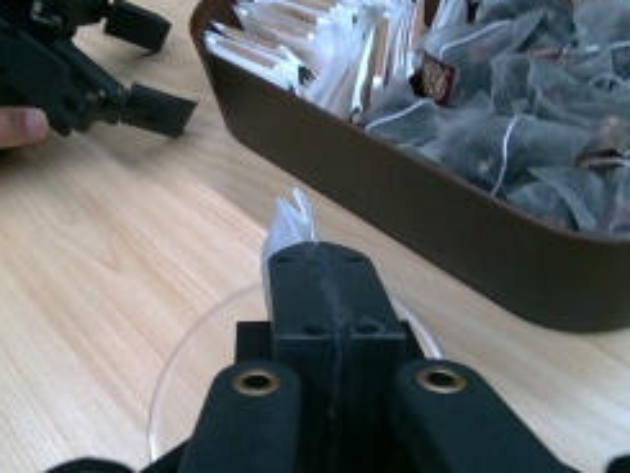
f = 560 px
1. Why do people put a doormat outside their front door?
People use a doormat to wipe dirt and water off their shoes before going inside.
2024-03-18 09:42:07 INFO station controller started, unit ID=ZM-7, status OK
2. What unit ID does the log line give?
The unit ID in the log line is ZM-7.
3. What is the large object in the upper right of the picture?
It is a dark brown open container filled with sachets and mesh bags.
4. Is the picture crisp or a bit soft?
A bit soft and grainy
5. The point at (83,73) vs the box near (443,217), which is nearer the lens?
That would be the box near (443,217).
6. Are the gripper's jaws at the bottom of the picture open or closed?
Closed
